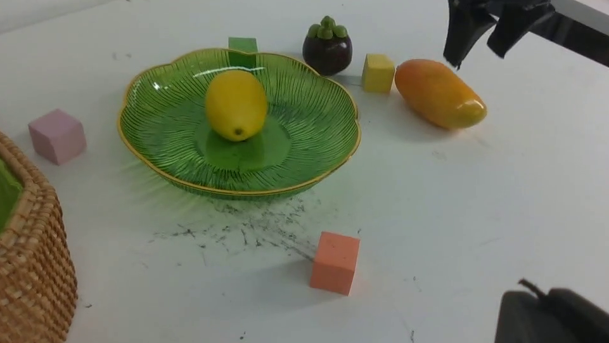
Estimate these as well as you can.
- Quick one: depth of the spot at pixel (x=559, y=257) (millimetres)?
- approx. 518 millimetres
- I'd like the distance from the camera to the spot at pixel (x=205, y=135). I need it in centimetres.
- approx. 58.9 centimetres
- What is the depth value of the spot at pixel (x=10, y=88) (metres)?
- approx. 0.610 metres
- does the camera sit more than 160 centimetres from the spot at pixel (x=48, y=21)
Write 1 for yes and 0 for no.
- 0
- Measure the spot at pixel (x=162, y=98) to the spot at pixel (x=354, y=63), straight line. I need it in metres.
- approx. 0.250 metres
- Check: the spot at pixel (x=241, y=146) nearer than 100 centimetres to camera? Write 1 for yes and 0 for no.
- 1
